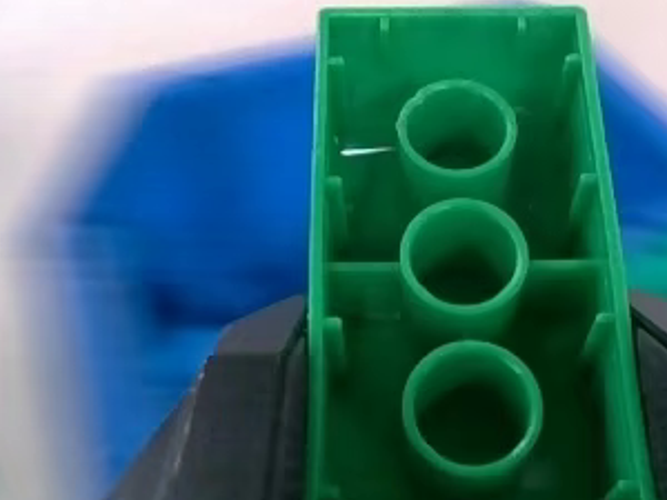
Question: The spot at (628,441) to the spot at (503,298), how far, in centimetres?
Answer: The estimated distance from the spot at (503,298) to the spot at (628,441) is 1.6 centimetres.

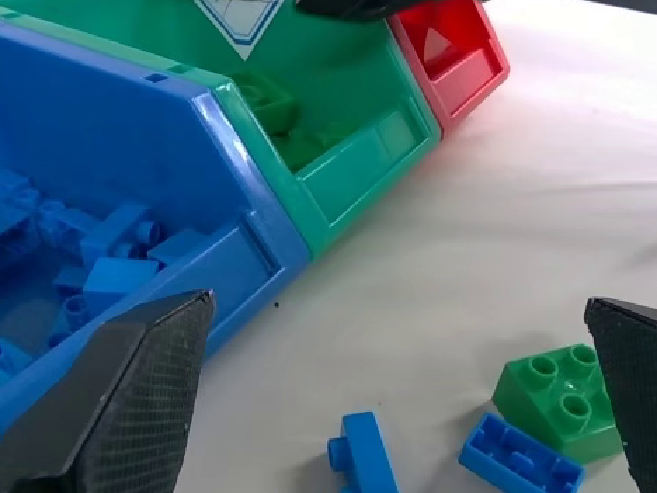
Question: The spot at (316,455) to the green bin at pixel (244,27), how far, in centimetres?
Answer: The estimated distance from the green bin at pixel (244,27) to the spot at (316,455) is 22.9 centimetres.

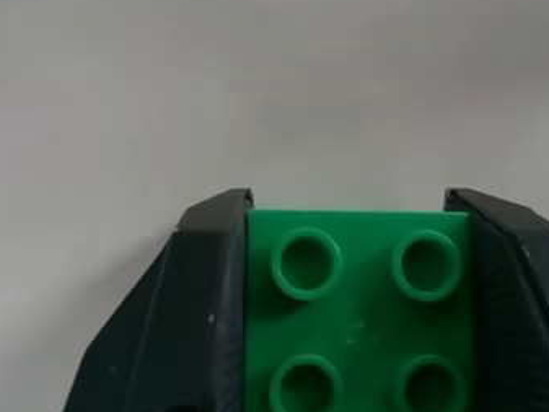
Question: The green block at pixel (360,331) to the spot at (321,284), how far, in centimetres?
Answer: The estimated distance from the spot at (321,284) to the green block at pixel (360,331) is 0.8 centimetres.

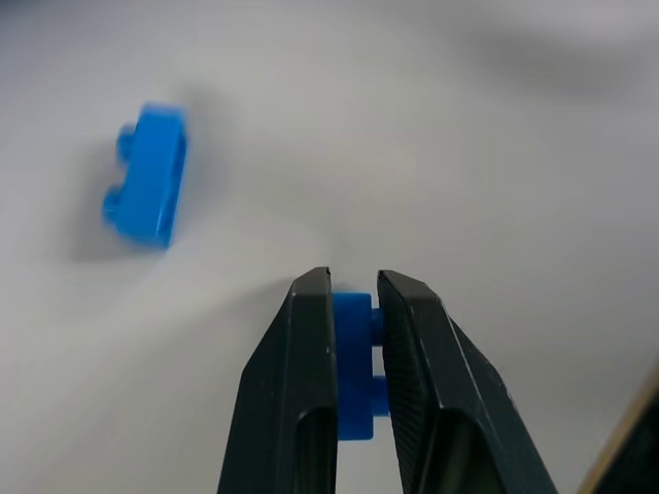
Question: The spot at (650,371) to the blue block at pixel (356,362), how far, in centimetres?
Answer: The estimated distance from the blue block at pixel (356,362) to the spot at (650,371) is 9.1 centimetres.

